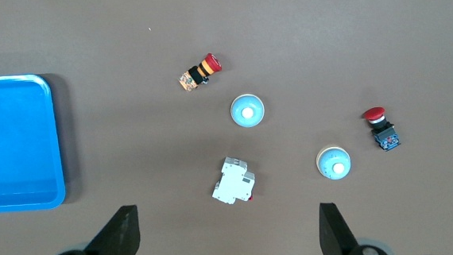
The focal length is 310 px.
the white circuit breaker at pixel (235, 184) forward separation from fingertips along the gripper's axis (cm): 39.6
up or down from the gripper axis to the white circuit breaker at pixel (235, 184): down
